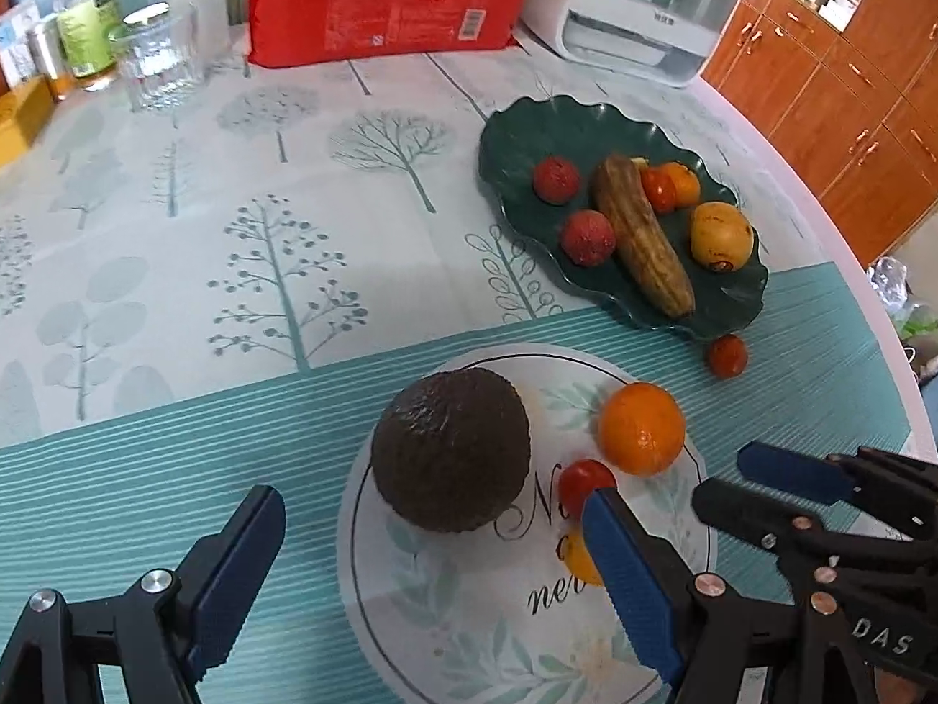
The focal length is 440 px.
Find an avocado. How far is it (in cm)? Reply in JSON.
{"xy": [452, 438], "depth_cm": 14.6}
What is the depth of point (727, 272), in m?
0.270
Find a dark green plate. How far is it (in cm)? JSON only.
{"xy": [529, 129], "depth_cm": 29.8}
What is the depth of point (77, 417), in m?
0.179
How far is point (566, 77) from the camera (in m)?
0.390
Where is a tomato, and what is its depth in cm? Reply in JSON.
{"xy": [580, 477], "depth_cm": 18.6}
